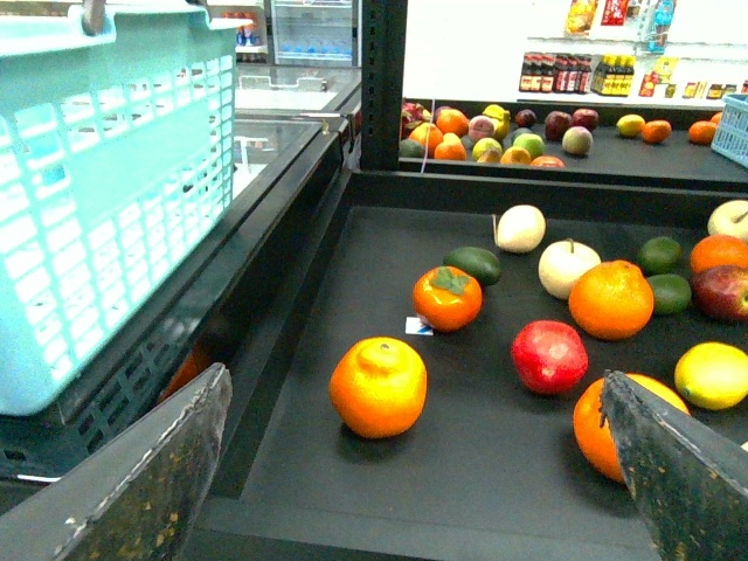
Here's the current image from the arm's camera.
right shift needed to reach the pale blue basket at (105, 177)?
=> No.
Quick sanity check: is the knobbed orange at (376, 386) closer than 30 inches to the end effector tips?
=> Yes.
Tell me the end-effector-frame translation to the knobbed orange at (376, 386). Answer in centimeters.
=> 0.5 centimeters to the left / 24.1 centimeters down / 26.6 centimeters forward.
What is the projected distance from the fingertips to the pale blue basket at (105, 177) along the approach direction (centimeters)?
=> Around 20.2 centimeters.
